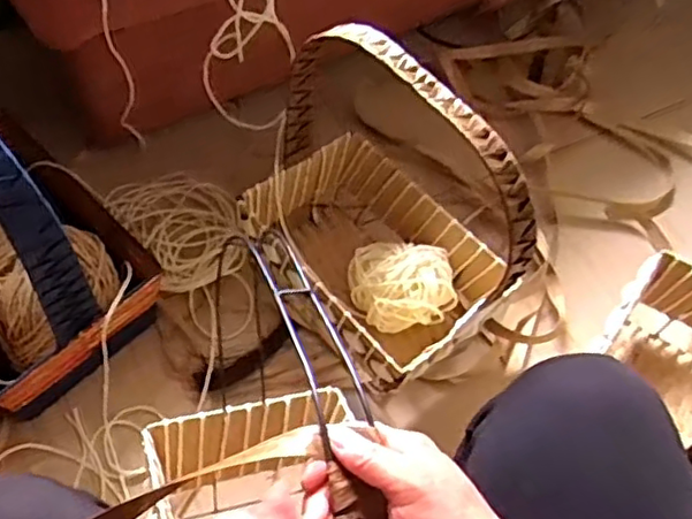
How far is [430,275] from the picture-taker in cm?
101.8

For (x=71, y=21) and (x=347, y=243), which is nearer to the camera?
(x=71, y=21)

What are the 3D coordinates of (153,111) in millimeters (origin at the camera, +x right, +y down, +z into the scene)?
(-319, -247, 1159)

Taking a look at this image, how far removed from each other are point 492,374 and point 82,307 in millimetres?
596

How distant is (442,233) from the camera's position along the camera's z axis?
107.6 centimetres

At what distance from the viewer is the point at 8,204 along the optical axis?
647 millimetres

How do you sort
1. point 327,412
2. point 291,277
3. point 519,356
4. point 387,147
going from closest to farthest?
point 327,412
point 291,277
point 519,356
point 387,147

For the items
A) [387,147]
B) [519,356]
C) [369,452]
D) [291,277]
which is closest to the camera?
[369,452]

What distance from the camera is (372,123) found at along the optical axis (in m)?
1.351

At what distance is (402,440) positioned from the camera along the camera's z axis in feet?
1.354

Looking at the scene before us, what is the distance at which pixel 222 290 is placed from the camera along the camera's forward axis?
1067mm

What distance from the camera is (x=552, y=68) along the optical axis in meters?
1.486

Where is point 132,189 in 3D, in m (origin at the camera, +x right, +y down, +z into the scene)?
(-0.361, -0.120, 1.177)

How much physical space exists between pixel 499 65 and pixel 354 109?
0.288 metres

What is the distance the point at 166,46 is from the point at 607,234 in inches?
30.49

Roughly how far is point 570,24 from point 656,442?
1.212m

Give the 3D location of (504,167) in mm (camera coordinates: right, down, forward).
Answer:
(157, -92, 749)

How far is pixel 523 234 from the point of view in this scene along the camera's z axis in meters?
0.780

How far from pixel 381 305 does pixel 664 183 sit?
0.674m

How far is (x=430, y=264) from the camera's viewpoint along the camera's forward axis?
3.347 ft

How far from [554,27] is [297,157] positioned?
819mm

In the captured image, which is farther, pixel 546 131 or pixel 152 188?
pixel 546 131

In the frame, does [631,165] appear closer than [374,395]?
No
